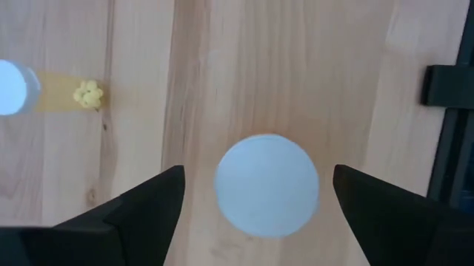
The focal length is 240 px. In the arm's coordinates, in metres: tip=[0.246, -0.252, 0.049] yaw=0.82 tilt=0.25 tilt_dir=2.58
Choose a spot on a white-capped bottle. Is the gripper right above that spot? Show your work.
White-capped bottle: at (267, 184)
Where the gripper would land: (261, 176)
Error right in the image ≈ 0.003 m
Error up in the image ≈ -0.002 m
Image right, in the arm's axes = (cos(yaw), sin(yaw)) = (cos(0.82), sin(0.82)) = (0.682, 0.731)
Image up, in the arm's axes = (-sin(yaw), cos(yaw)) = (-0.731, 0.682)
Move = error right × image right + error up × image up = 0.003 × (0.682, 0.731) + (-0.002) × (-0.731, 0.682) = (0.004, 0.001) m
New position = tip + move = (0.246, -0.252) + (0.004, 0.001) = (0.250, -0.251) m
Length of the move = √(0.004² + 0.001²) = 0.004 m
Lined up (within 0.02 m)? 0.004 < 0.02, so yes
